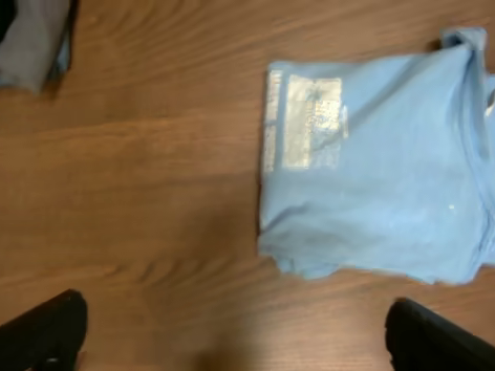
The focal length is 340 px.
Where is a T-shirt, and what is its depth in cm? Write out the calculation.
Position in the image: (385, 179)
Endpoints: (387, 272), (395, 56)
Size in pixels = √((395 - 387)² + (272 - 56)²) = 216 px
Actual size ≈ 20.7 cm
Depth = focal length · actual size / size in pixels = 340 · 20.7 / 216 = 32.6 cm
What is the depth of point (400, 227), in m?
0.326
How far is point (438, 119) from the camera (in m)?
0.317
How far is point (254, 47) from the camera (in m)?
0.355
